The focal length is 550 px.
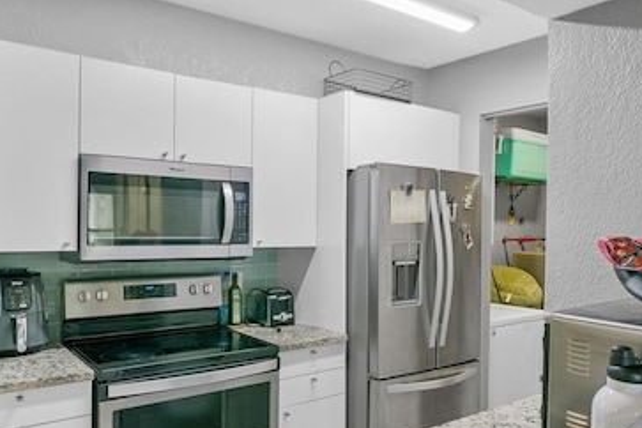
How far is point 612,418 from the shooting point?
881 mm

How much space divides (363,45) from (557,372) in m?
2.80

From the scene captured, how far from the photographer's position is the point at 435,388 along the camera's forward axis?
9.69 ft

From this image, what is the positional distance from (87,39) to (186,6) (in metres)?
0.54

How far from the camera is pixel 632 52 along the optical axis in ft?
4.56

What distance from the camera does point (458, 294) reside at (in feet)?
10.1

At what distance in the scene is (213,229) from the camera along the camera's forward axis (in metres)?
2.67

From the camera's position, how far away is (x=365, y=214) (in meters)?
2.85

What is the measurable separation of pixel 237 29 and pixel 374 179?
1175mm

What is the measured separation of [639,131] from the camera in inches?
53.8

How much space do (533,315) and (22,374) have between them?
298 centimetres

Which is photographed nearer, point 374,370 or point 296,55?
point 374,370

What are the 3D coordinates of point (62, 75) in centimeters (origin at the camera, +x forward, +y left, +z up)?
(230, 106, 57)

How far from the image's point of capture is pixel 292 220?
9.75 ft

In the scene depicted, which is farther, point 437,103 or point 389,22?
point 437,103

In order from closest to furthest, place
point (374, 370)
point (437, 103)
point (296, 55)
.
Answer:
point (374, 370) < point (296, 55) < point (437, 103)

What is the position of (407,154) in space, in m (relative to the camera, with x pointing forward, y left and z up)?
(3.19, -0.50, 0.34)

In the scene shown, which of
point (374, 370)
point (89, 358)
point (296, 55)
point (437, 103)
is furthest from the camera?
point (437, 103)

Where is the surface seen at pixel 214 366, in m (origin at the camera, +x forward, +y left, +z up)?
(2.34, 0.45, -0.66)

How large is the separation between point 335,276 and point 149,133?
1.19 m

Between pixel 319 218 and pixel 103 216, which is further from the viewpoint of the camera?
pixel 319 218

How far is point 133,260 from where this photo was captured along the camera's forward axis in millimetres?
2558

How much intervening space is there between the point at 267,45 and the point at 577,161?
7.22 feet
